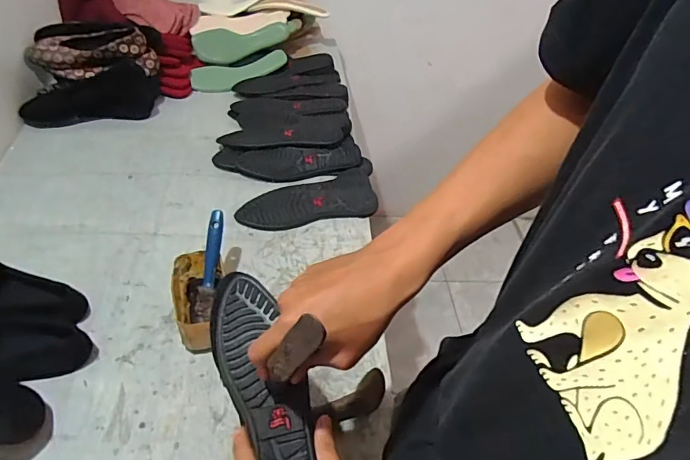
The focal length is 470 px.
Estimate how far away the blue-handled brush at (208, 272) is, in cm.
67.3
